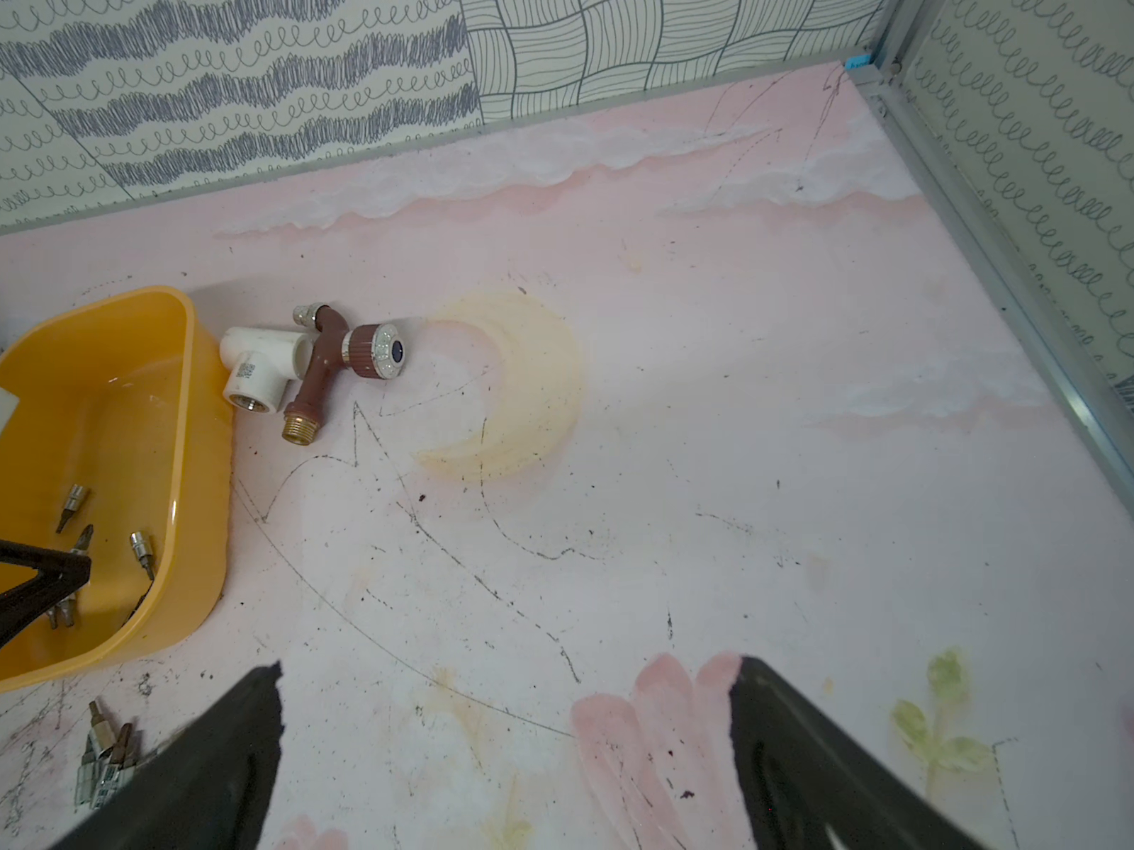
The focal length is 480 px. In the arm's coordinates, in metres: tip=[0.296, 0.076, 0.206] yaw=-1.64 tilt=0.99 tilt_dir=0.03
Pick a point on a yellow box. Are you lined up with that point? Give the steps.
Yellow box: pixel (121, 423)
Where the gripper would land if it went straight down: (556, 698)
Error right in the picture ≈ -0.340 m
Error up in the picture ≈ 0.180 m
Picture right, in the arm's axes = (cos(yaw), sin(yaw)) = (cos(-1.64), sin(-1.64)) = (-0.069, -0.998)
Picture up, in the arm's axes = (-sin(yaw), cos(yaw)) = (0.998, -0.069)
Move = error right × picture right + error up × picture up = -0.340 × (-0.069, -0.998) + 0.180 × (0.998, -0.069) = (0.203, 0.327) m
Target = tip + move = (0.296, 0.076) + (0.203, 0.327) = (0.499, 0.403) m
Distance to move = √(0.203² + 0.327²) = 0.385 m
Lined up (within 0.02 m)? 0.385 ≥ 0.02, so no
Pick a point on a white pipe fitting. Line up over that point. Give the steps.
White pipe fitting: pixel (263, 355)
Where the gripper would land if it went straight down: (556, 698)
Error right in the picture ≈ -0.201 m
Error up in the picture ≈ 0.205 m
Picture right, in the arm's axes = (cos(yaw), sin(yaw)) = (cos(-1.64), sin(-1.64)) = (-0.069, -0.998)
Picture up, in the arm's axes = (-sin(yaw), cos(yaw)) = (0.998, -0.069)
Move = error right × picture right + error up × picture up = -0.201 × (-0.069, -0.998) + 0.205 × (0.998, -0.069) = (0.218, 0.186) m
Target = tip + move = (0.296, 0.076) + (0.218, 0.186) = (0.514, 0.262) m
Distance to move = √(0.218² + 0.186²) = 0.287 m
Already lined up (within 0.02 m)? 0.287 ≥ 0.02, so no
